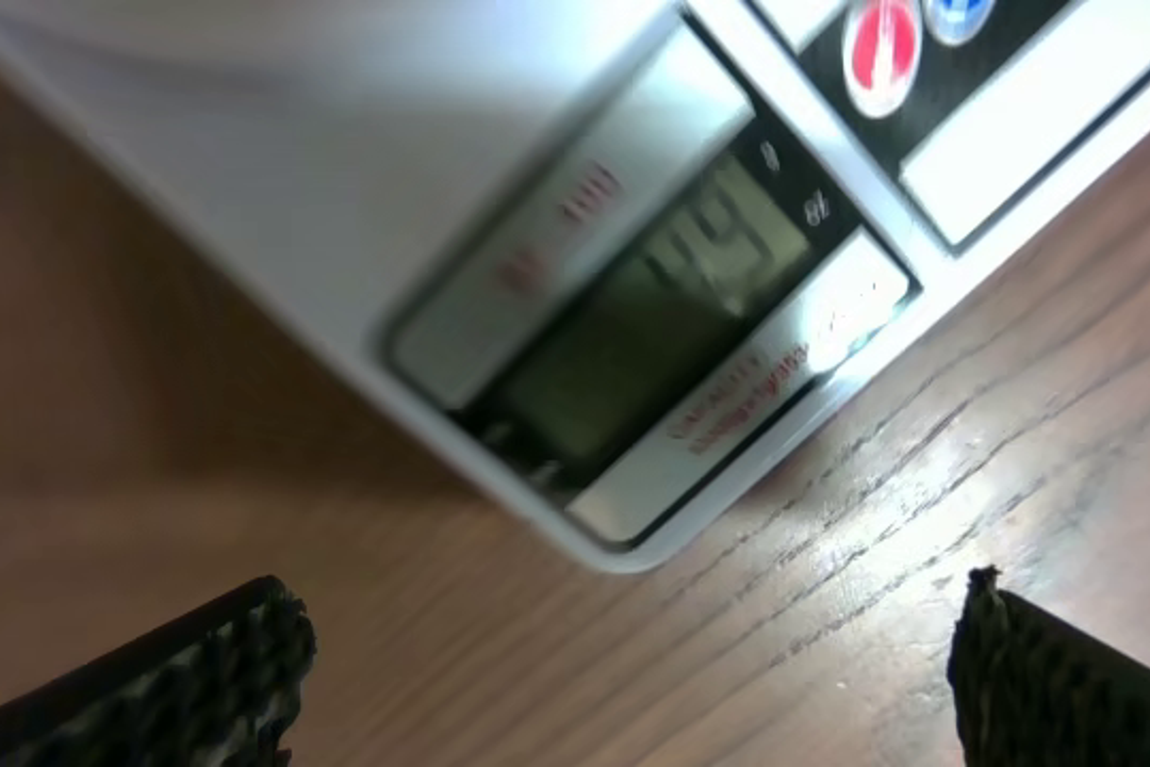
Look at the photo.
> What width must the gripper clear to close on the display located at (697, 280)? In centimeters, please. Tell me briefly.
2 cm
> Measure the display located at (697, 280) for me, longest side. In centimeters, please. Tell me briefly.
Looks like 5 cm.
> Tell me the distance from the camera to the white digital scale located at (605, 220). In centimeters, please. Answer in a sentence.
The camera is 10 cm from the white digital scale located at (605, 220).
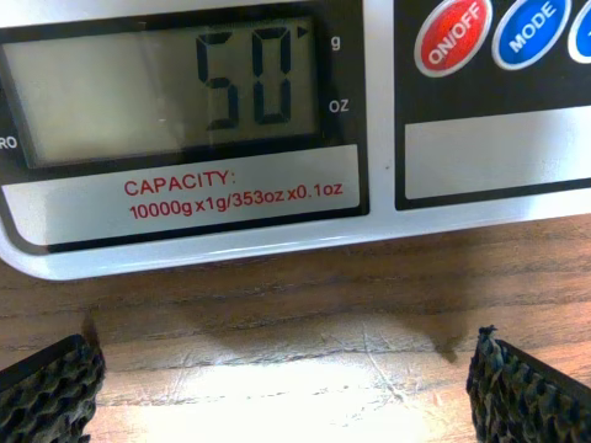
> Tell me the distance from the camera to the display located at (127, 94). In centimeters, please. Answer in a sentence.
The camera is 7 cm from the display located at (127, 94).
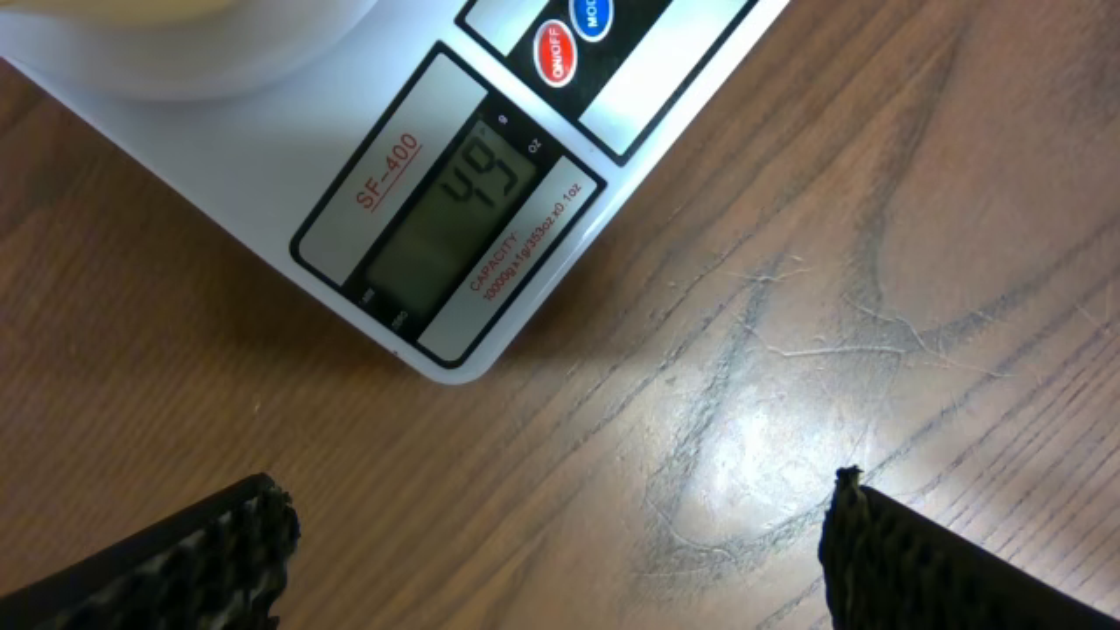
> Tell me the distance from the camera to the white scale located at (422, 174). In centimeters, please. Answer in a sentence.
The camera is 15 cm from the white scale located at (422, 174).
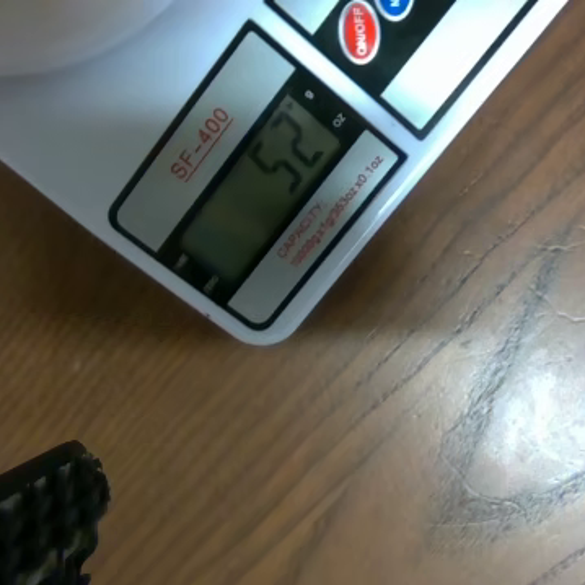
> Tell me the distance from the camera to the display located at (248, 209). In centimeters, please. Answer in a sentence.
The camera is 15 cm from the display located at (248, 209).
